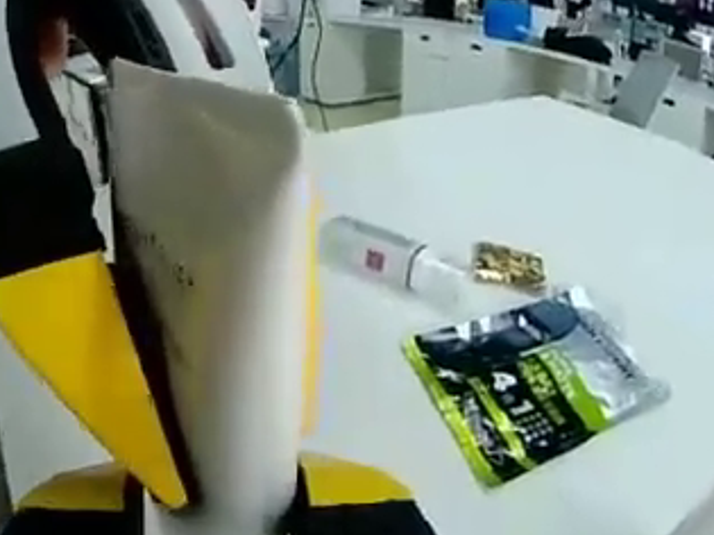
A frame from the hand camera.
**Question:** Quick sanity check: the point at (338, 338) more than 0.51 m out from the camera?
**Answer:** No.

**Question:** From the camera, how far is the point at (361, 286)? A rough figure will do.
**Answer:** 0.36 m.

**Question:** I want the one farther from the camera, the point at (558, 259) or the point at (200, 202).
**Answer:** The point at (558, 259).

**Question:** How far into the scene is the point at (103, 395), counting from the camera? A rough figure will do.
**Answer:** 0.07 m.

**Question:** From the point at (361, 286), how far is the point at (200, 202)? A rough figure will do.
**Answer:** 0.30 m.

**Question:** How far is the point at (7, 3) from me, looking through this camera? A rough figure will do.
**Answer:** 0.07 m.

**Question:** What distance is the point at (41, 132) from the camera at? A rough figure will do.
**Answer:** 0.07 m.

